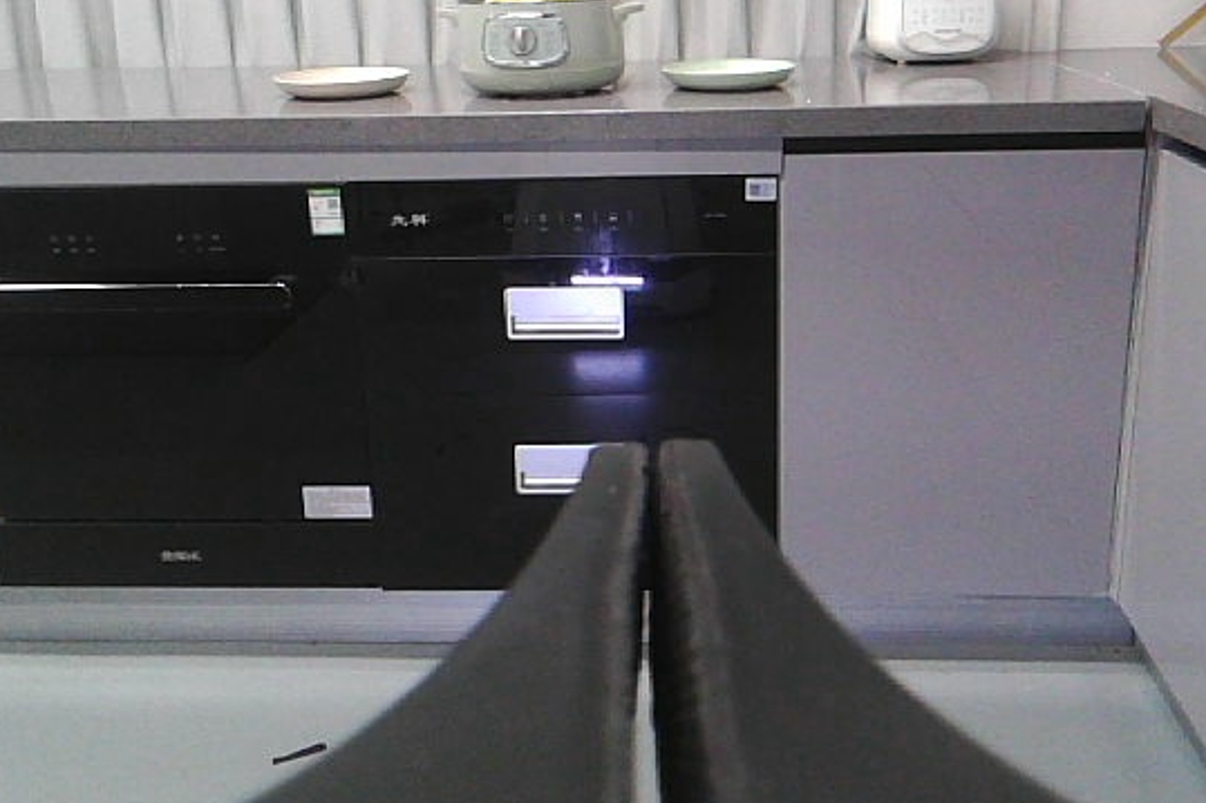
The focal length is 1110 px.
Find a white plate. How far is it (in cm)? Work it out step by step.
Pixel: (330, 81)
Opposite edges: (276, 82), (403, 82)
Size in the image = 403 - 276 = 127 px
Actual size ≈ 18.2 cm
Depth = focal length · actual size / size in the image = 1110 · 18.2 / 127 = 159.1 cm
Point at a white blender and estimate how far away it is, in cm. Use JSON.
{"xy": [931, 12], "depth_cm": 177.7}
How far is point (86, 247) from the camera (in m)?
1.53
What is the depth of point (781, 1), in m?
2.00
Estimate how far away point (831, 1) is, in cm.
198.8
